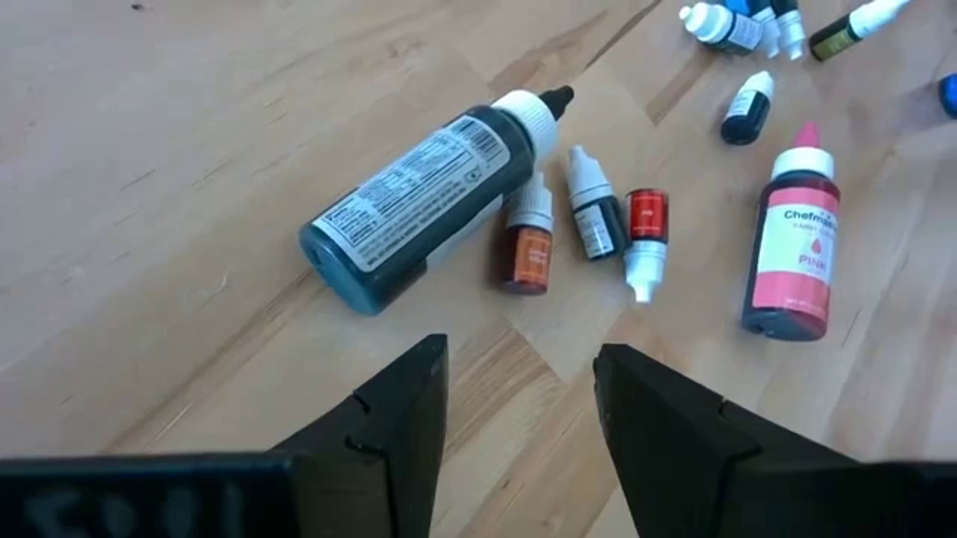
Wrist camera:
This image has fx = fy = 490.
Which would the camera see as farther away: the pink bottle at column 796, row 233 or the dark bottle at column 374, row 241? Answer: the pink bottle
The dark bottle at column 374, row 241: how wide (inches)? Answer: 1.3 inches
